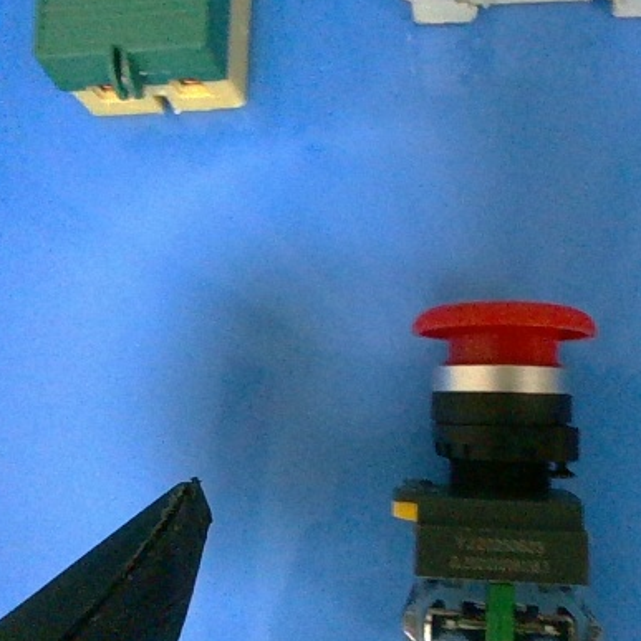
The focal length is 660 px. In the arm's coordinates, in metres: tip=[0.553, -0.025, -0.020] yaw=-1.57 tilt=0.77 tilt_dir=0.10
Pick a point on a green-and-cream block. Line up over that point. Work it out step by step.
Green-and-cream block: pixel (143, 25)
Spot straight below the gripper: (461, 493)
Error right in the image ~ -0.078 m
Error up in the image ~ 0.110 m
Image right, in the arm's axes = (cos(yaw), sin(yaw)) = (cos(-1.57), sin(-1.57)) = (0.001, -1.000)
Image up, in the arm's axes = (-sin(yaw), cos(yaw)) = (1.000, 0.001)
Move = error right * image right + error up * image up = -0.078 * (0.001, -1.000) + 0.110 * (1.000, 0.001) = (0.110, 0.078) m
Goal = tip + move = (0.553, -0.025) + (0.110, 0.078) = (0.663, 0.053) m
Distance to move = sqrt(0.110**2 + 0.078**2) = 0.135 m
Lined up before the move (within 0.02 m)? 0.135 >= 0.02, so no
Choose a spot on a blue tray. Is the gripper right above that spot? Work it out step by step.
Blue tray: pixel (207, 356)
Spot straight below the gripper: (461, 493)
Error right in the image ~ -0.067 m
Error up in the image ~ 0.035 m
Image right, in the arm's axes = (cos(yaw), sin(yaw)) = (cos(-1.57), sin(-1.57)) = (0.001, -1.000)
Image up, in the arm's axes = (-sin(yaw), cos(yaw)) = (1.000, 0.001)
Move = error right * image right + error up * image up = -0.067 * (0.001, -1.000) + 0.035 * (1.000, 0.001) = (0.035, 0.067) m
Goal = tip + move = (0.553, -0.025) + (0.035, 0.067) = (0.588, 0.042) m
Distance to move = sqrt(0.035**2 + 0.067**2) = 0.076 m
Lined up (within 0.02 m)? 0.076 >= 0.02, so no
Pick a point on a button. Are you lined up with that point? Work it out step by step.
Button: pixel (497, 539)
Spot straight below the gripper: (461, 493)
Error right in the image ~ 0.007 m
Error up in the image ~ -0.008 m
Image right, in the arm's axes = (cos(yaw), sin(yaw)) = (cos(-1.57), sin(-1.57)) = (0.001, -1.000)
Image up, in the arm's axes = (-sin(yaw), cos(yaw)) = (1.000, 0.001)
Move = error right * image right + error up * image up = 0.007 * (0.001, -1.000) + (-0.008) * (1.000, 0.001) = (-0.008, -0.007) m
Goal = tip + move = (0.553, -0.025) + (-0.008, -0.007) = (0.545, -0.032) m
Distance to move = sqrt((-0.008)**2 + (-0.007)**2) = 0.011 m
Lined up (within 0.02 m)? 0.011 < 0.02, so yes
